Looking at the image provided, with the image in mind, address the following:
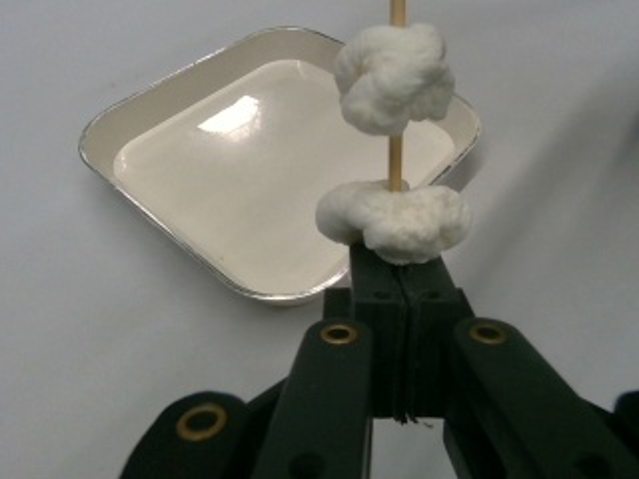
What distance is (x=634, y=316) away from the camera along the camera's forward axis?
0.161 metres

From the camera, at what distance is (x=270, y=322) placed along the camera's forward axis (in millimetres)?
166

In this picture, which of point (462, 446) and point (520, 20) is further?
point (520, 20)

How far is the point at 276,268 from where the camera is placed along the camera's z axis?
0.179m

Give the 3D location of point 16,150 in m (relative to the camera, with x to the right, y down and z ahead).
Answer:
(-0.155, -0.046, 0.230)

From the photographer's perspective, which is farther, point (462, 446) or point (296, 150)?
point (296, 150)

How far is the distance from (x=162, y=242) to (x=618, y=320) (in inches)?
7.41

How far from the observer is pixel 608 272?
0.174m

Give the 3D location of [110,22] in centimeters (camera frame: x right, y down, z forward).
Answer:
(-14.5, -15.2, 31.0)

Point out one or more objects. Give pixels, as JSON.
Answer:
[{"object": "thin wooden skewer", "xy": [396, 150]}]

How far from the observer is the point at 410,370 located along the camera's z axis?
80 millimetres

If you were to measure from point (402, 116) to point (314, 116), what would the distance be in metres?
0.148

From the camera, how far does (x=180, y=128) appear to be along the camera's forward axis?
23.3cm

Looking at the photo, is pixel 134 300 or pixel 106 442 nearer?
pixel 106 442

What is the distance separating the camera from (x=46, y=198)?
209 millimetres

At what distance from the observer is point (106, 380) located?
6.10 inches

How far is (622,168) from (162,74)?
26.4 centimetres

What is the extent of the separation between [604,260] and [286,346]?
138 mm
